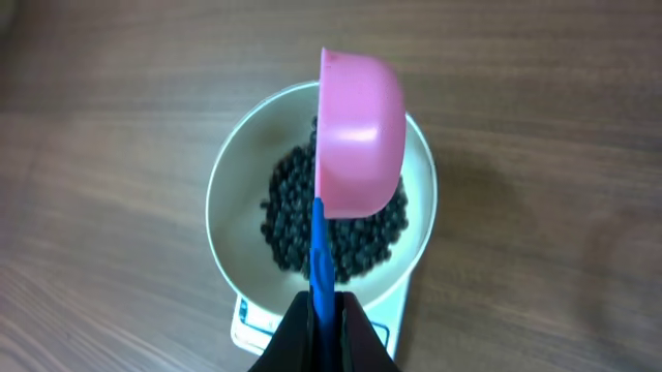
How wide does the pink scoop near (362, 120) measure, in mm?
Close to 32 mm.
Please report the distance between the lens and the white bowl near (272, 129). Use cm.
The white bowl near (272, 129) sits about 27.4 cm away.
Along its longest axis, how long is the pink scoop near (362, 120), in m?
About 0.062 m, I think.
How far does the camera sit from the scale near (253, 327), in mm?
Depth: 309 mm.
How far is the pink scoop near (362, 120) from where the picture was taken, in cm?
Roughly 11.6 cm.
